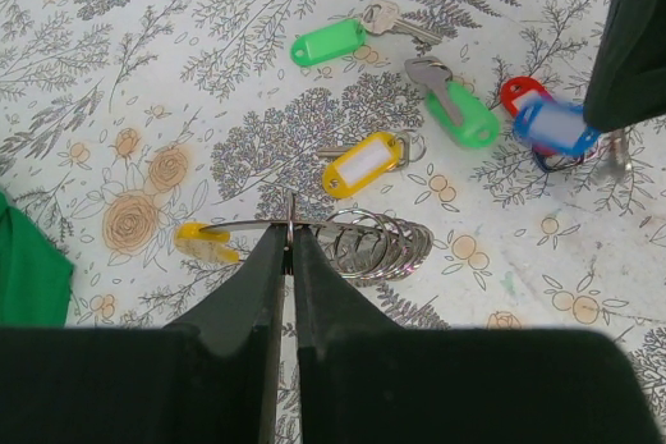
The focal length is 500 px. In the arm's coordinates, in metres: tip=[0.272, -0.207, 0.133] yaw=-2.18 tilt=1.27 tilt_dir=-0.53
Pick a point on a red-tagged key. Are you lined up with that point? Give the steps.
Red-tagged key: at (519, 90)
Spot straight below the gripper: (346, 295)
Offset right in the image ≈ 0.101 m
Offset up in the image ≈ 0.105 m
Image right, in the arm's axes = (cos(yaw), sin(yaw)) = (cos(-2.18), sin(-2.18)) = (-0.572, -0.820)
Image up, in the arm's axes = (-sin(yaw), cos(yaw)) = (0.820, -0.572)
Move = offset right × image right + offset up × image up = 0.101 × (-0.572, -0.820) + 0.105 × (0.820, -0.572) = (0.028, -0.143) m
Target = tip + move = (0.272, -0.207) + (0.028, -0.143) = (0.300, -0.350) m
Distance to move = √(0.028² + (-0.143)²) = 0.146 m
Lined up (within 0.02 m)? 0.146 ≥ 0.02, so no
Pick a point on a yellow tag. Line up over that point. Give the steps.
Yellow tag: at (377, 154)
Spot straight below the gripper: (346, 295)
Offset right in the image ≈ 0.022 m
Offset up in the image ≈ 0.074 m
Image right, in the arm's axes = (cos(yaw), sin(yaw)) = (cos(-2.18), sin(-2.18)) = (-0.572, -0.820)
Image up, in the arm's axes = (-sin(yaw), cos(yaw)) = (0.820, -0.572)
Move = offset right × image right + offset up × image up = 0.022 × (-0.572, -0.820) + 0.074 × (0.820, -0.572) = (0.048, -0.060) m
Target = tip + move = (0.272, -0.207) + (0.048, -0.060) = (0.320, -0.267) m
Distance to move = √(0.048² + (-0.060)²) = 0.077 m
Lined up to begin with (within 0.02 m)? 0.077 ≥ 0.02, so no
